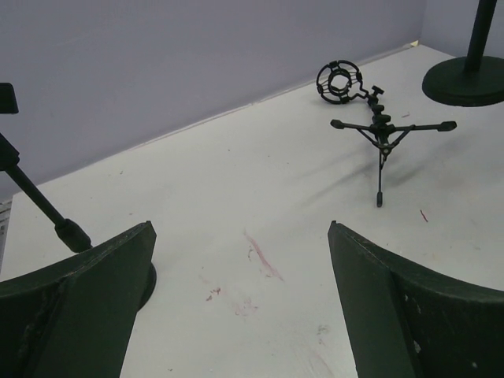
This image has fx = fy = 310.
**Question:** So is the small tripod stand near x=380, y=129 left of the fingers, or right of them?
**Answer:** From what I can see, right.

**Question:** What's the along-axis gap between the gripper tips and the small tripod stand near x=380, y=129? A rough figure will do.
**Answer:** That'd be 32 cm.

